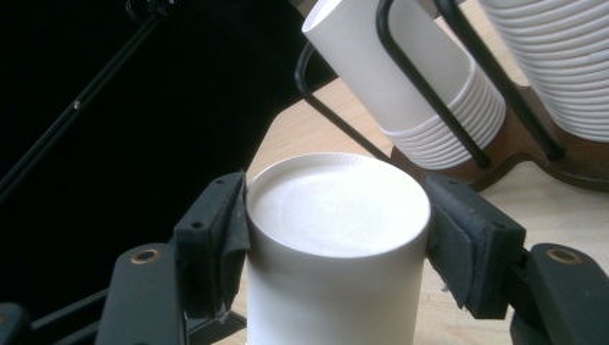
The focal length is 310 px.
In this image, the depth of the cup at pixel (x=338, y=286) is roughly 3 inches.
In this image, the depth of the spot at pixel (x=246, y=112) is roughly 57 inches.
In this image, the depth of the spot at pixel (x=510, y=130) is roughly 8 inches.
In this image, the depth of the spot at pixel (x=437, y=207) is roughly 3 inches.
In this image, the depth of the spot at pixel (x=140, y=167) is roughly 46 inches.
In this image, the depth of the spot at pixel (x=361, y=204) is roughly 4 inches.
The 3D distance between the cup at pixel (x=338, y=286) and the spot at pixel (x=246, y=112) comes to 56 inches.
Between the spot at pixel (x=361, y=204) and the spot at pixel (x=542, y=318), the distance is 2 inches.
